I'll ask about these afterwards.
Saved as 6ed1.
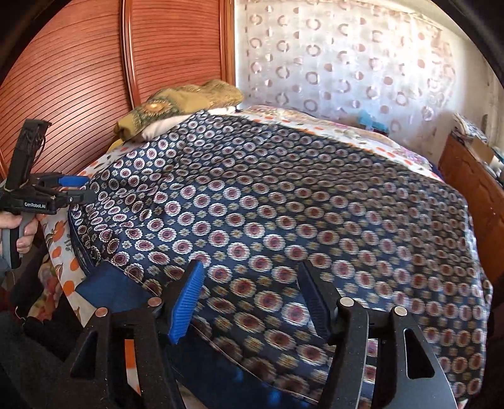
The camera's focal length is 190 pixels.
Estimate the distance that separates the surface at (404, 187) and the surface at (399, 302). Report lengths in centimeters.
16.8 centimeters
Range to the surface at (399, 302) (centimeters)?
11.0 centimeters
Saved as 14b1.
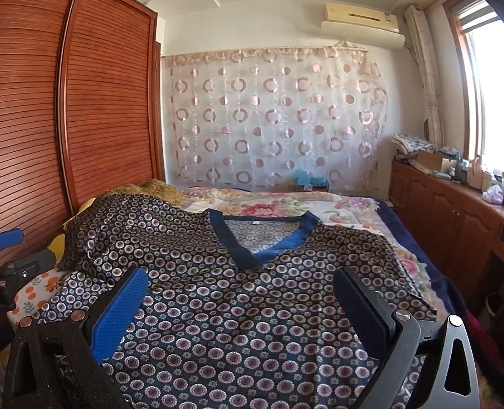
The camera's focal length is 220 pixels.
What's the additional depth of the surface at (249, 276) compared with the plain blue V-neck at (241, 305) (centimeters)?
5.0 centimeters
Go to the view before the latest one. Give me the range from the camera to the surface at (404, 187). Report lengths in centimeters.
20.5 centimeters
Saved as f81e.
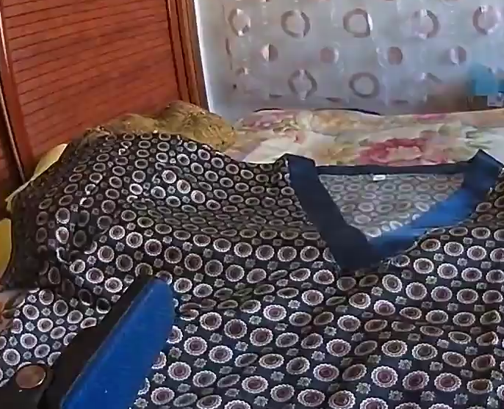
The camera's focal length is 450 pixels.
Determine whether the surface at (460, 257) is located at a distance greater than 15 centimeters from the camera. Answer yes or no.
Yes
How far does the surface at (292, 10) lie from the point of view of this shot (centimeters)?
209.1 centimeters
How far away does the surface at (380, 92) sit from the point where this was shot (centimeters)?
209.8 centimeters
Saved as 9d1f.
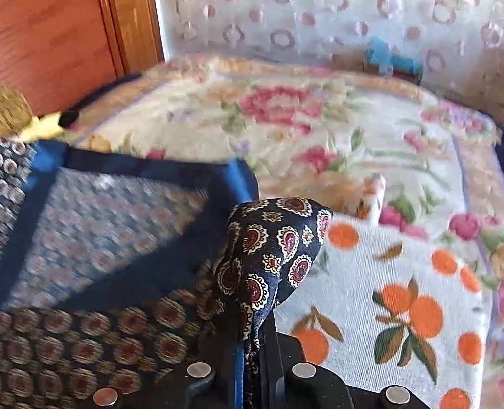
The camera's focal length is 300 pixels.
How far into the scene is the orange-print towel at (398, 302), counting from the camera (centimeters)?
13.5 centimeters
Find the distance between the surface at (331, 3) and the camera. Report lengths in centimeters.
135.7 centimeters
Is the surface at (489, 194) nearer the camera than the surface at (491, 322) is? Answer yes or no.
No
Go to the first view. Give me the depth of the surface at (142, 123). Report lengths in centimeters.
27.3 centimeters
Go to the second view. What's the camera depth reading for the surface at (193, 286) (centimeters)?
28.7 centimeters
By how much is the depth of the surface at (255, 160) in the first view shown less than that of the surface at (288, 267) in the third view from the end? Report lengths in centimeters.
9.1 centimeters
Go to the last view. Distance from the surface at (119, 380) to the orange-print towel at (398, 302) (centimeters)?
14.0 centimeters
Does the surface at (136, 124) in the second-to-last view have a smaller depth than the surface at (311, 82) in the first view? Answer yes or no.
Yes
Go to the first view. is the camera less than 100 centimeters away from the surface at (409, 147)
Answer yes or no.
No
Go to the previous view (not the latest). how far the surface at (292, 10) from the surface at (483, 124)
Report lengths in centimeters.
120.7 centimeters
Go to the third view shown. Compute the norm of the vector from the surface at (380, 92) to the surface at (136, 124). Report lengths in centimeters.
172.8 centimeters
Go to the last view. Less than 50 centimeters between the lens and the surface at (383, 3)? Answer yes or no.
No
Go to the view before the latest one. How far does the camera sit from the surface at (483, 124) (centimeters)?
126.9 centimeters
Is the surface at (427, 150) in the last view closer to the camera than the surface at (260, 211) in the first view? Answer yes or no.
No
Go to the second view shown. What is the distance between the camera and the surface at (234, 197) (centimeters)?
146.7 centimeters
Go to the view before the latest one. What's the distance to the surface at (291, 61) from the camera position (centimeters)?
221.9 centimeters
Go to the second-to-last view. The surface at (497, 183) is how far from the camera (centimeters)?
41.5 centimeters
